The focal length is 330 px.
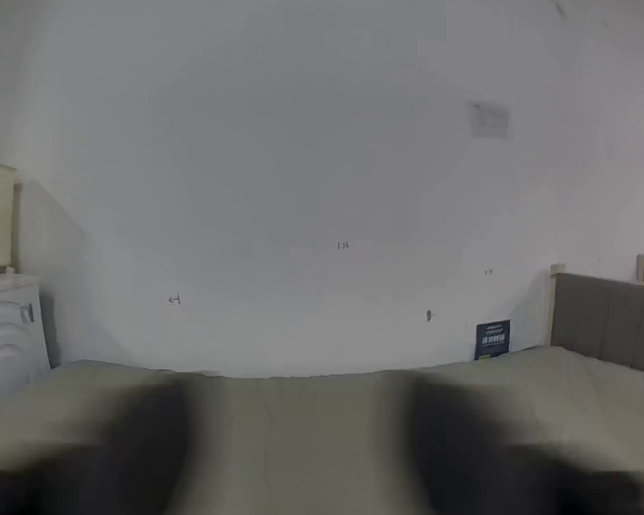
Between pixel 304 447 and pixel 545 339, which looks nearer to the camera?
pixel 304 447

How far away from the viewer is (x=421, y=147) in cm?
119.4

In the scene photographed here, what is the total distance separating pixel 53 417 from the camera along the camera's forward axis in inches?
24.57

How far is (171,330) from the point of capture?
1187 mm

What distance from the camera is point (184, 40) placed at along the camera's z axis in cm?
110.7

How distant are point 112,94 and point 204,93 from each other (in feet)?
1.50

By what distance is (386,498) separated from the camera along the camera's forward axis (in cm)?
50.9

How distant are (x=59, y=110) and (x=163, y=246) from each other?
0.89 meters

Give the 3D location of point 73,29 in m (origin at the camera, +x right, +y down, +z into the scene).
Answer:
(-1.269, -1.161, 1.053)

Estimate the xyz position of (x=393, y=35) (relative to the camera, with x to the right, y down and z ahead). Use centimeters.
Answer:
(32.4, -93.7, 115.6)

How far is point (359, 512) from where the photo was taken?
476mm

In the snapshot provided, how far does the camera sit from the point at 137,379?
977 mm

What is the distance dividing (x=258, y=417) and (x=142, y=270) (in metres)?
0.75

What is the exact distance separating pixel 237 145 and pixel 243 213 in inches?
10.33

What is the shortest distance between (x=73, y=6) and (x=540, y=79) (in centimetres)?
248.4

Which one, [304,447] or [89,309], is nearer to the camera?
[304,447]

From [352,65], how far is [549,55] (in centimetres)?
110.6

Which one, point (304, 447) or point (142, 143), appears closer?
point (304, 447)

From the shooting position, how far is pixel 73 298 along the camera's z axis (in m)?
1.16

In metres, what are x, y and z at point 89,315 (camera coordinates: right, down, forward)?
(-1.005, 0.275, 1.166)

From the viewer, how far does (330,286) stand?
1208 millimetres
